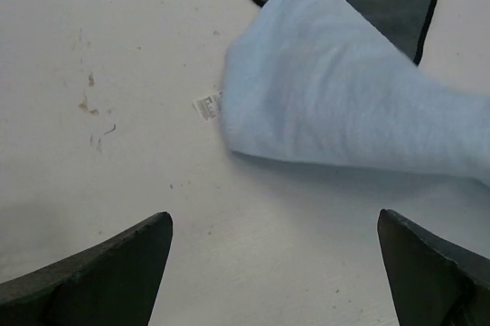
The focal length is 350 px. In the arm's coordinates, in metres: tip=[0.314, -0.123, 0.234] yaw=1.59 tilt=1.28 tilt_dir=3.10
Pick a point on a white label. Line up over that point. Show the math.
White label: at (208, 107)
Going straight down, the gripper lands at: (234, 275)
Offset right in the picture ≈ -0.043 m
Offset up in the picture ≈ 0.187 m
Picture right, in the arm's axes = (cos(yaw), sin(yaw)) = (cos(1.59), sin(1.59)) = (-0.019, 1.000)
Picture up, in the arm's axes = (-sin(yaw), cos(yaw)) = (-1.000, -0.019)
Move = offset right · picture right + offset up · picture up = -0.043 · (-0.019, 1.000) + 0.187 · (-1.000, -0.019) = (-0.186, -0.047) m
Goal = tip + move = (0.314, -0.123) + (-0.186, -0.047) = (0.128, -0.170) m
Distance to move = √((-0.186)² + (-0.047)²) = 0.192 m
Lined up to begin with (within 0.02 m)? 0.192 ≥ 0.02, so no
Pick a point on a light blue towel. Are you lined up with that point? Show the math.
Light blue towel: at (322, 91)
Going straight down, the gripper lands at: (234, 275)
Offset right in the picture ≈ 0.070 m
Offset up in the picture ≈ 0.172 m
Picture right, in the arm's axes = (cos(yaw), sin(yaw)) = (cos(1.59), sin(1.59)) = (-0.019, 1.000)
Picture up, in the arm's axes = (-sin(yaw), cos(yaw)) = (-1.000, -0.019)
Move = offset right · picture right + offset up · picture up = 0.070 · (-0.019, 1.000) + 0.172 · (-1.000, -0.019) = (-0.173, 0.067) m
Goal = tip + move = (0.314, -0.123) + (-0.173, 0.067) = (0.141, -0.056) m
Distance to move = √((-0.173)² + 0.067²) = 0.186 m
Lined up (within 0.02 m)? 0.186 ≥ 0.02, so no
